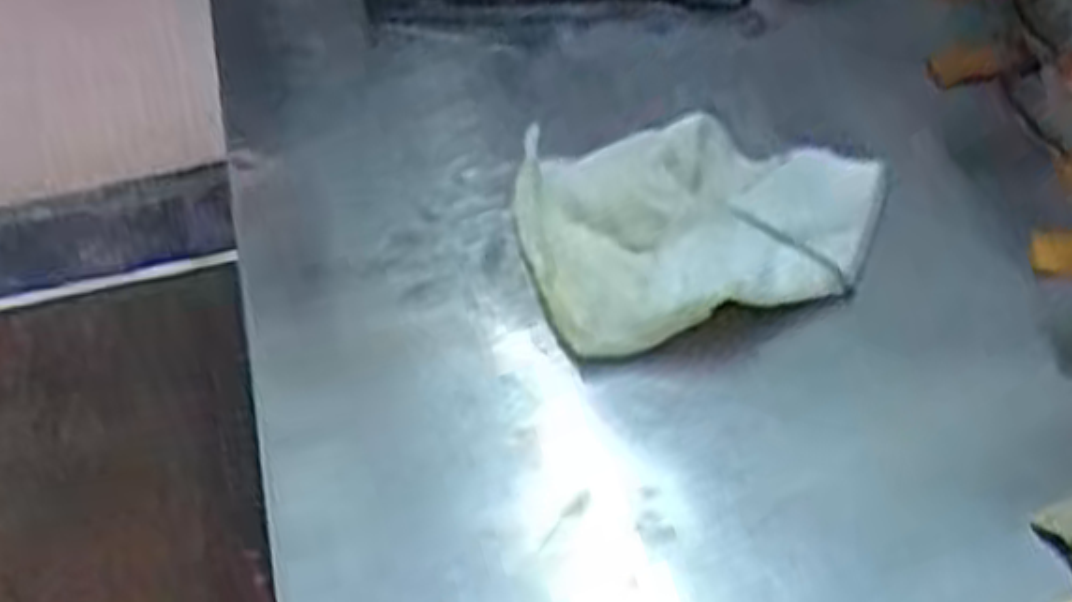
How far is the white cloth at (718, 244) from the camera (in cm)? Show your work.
Endpoints: (513, 223), (886, 186)
Physical span ~ 21.4 cm
Span in pixels = sqrt((886 - 513)**2 + (223 - 186)**2) = 375 px
Focal length ~ 1440 px
Depth = focal length * physical span / span in pixels = 1440 * 21.4 / 375 = 82.2 cm
